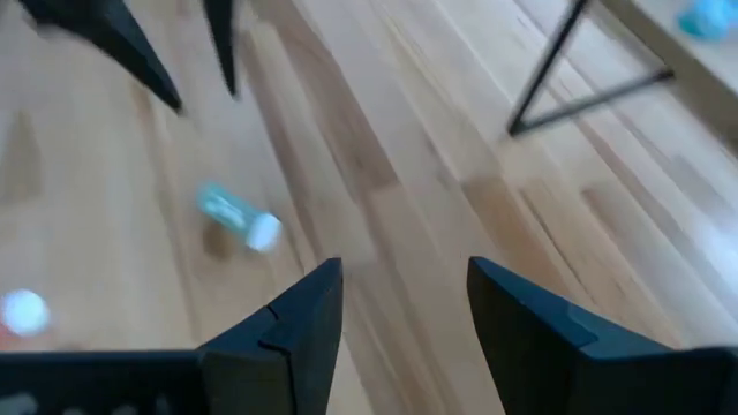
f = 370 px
The lateral move that lines the hand up with the white cap at pixel (265, 231) is 9.2 cm to the left.
The white cap at pixel (265, 231) has a depth from the camera of 27.5 cm.
